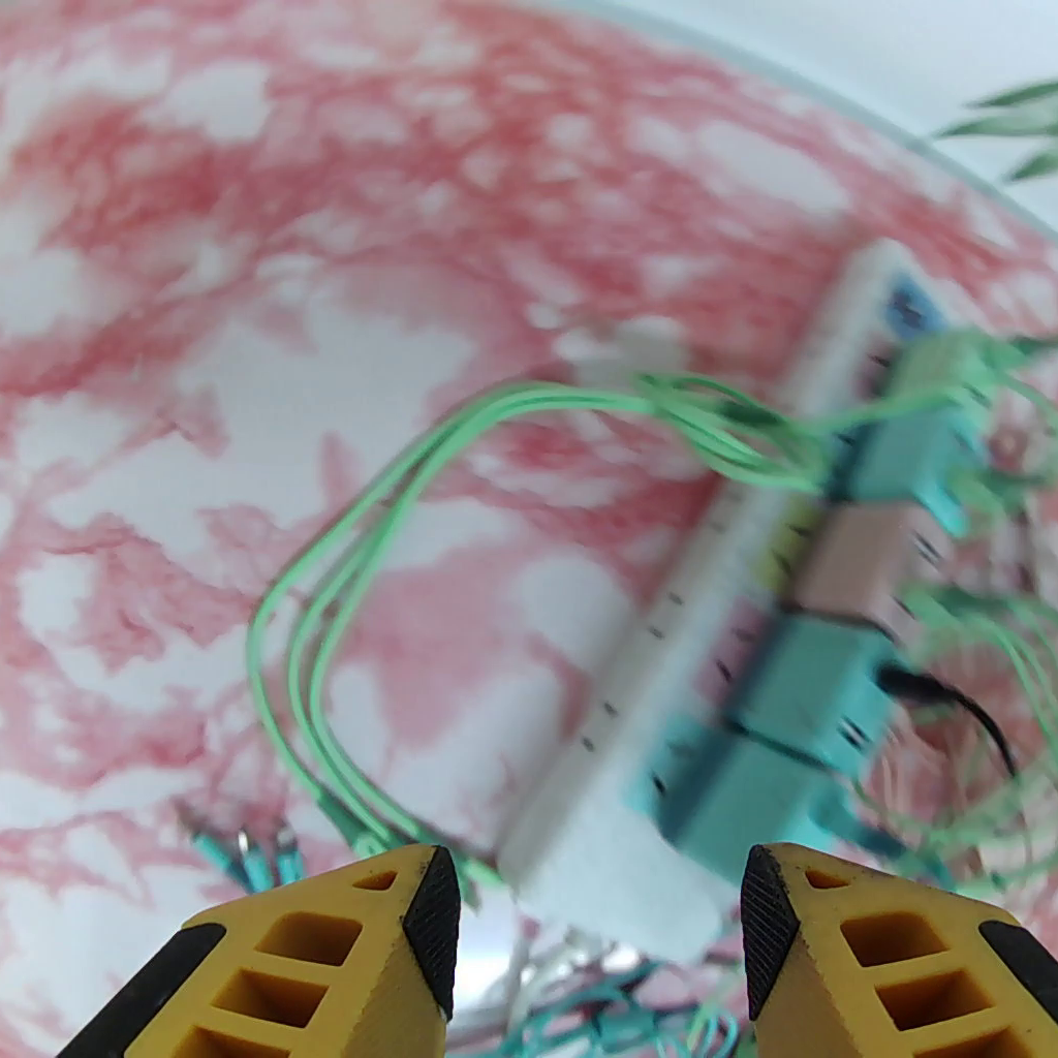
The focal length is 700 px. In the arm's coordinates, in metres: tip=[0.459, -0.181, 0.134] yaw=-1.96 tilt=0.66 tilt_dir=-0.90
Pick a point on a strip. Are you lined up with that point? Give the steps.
Strip: at (617, 744)
Going straight down, the gripper lands at: (415, 715)
Gap right in the picture ~ 0.056 m
Gap up in the picture ~ -0.007 m
Picture right, in the arm's axes = (cos(yaw), sin(yaw)) = (cos(-1.96), sin(-1.96)) = (-0.379, -0.925)
Picture up, in the arm's axes = (-sin(yaw), cos(yaw)) = (0.925, -0.379)
Move = gap right * picture right + gap up * picture up = 0.056 * (-0.379, -0.925) + (-0.007) * (0.925, -0.379) = (-0.028, -0.049) m
Target = tip + move = (0.459, -0.181) + (-0.028, -0.049) = (0.431, -0.230) m
Distance to move = sqrt((-0.028)**2 + (-0.049)**2) = 0.056 m
Lined up (within 0.02 m)? 0.056 >= 0.02, so no
